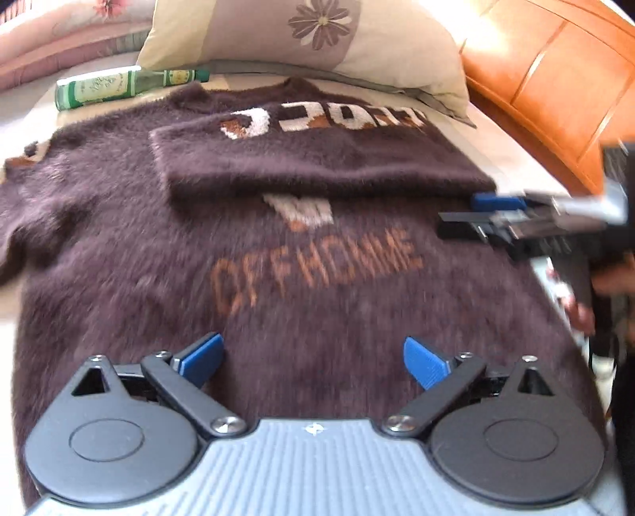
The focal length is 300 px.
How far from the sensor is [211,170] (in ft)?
0.637

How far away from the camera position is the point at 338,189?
0.220 meters

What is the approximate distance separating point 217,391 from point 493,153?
0.489 meters

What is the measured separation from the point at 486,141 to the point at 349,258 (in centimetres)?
40.7

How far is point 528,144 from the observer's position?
22.92 inches

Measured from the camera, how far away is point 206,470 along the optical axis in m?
0.045

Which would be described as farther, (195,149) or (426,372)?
(195,149)

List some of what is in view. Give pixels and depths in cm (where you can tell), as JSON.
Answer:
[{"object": "wooden headboard", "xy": [556, 79]}, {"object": "brown fuzzy sweater", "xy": [278, 286], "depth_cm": 17.0}]

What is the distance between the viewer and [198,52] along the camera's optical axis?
1.150 ft

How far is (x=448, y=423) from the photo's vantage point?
2.27 inches

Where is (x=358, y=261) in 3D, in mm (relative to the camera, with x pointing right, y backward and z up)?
(29, -191, 4)

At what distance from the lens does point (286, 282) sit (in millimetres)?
173

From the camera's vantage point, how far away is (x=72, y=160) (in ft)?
0.629

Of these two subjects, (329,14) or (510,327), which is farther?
(329,14)

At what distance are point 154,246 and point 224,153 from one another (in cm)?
9.5

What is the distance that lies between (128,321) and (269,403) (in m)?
0.089

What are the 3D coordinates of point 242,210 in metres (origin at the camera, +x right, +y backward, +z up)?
(-0.050, -0.199, 0.039)

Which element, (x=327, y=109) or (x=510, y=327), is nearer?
(x=510, y=327)
